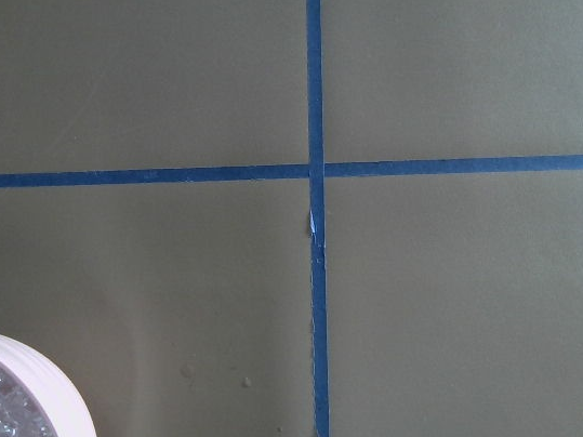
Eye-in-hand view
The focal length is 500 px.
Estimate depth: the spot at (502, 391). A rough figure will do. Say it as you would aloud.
Thirty-four centimetres.

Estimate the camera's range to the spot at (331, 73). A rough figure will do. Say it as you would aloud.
Thirty-six centimetres.

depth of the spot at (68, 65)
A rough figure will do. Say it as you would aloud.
Thirty-eight centimetres.

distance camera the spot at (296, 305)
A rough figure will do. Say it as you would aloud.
Thirty-six centimetres.

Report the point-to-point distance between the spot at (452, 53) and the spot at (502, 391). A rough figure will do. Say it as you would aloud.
Twenty-four centimetres.

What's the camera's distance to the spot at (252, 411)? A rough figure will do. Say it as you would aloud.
Thirty-six centimetres.

